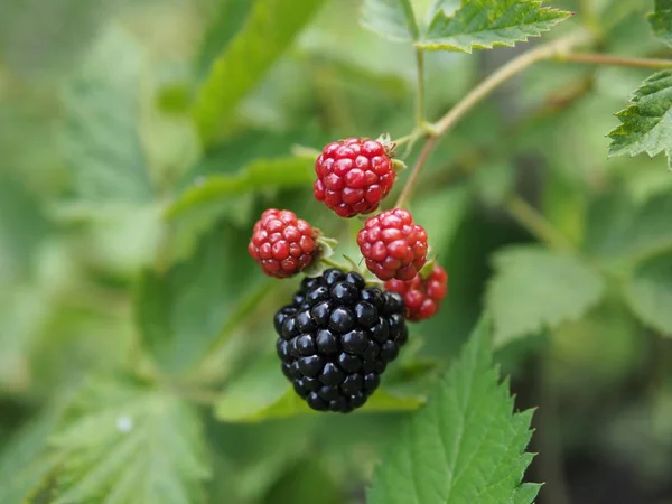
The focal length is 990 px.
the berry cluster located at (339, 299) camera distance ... 15.2 centimeters
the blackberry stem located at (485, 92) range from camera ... 17.1 centimeters
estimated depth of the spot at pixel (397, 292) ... 16.0 centimeters
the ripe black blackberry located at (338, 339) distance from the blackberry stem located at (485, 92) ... 5.2 centimeters
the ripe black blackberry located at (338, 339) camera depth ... 15.2 centimeters
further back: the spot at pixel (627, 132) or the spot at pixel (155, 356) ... the spot at pixel (155, 356)
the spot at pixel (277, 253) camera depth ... 15.2 centimeters
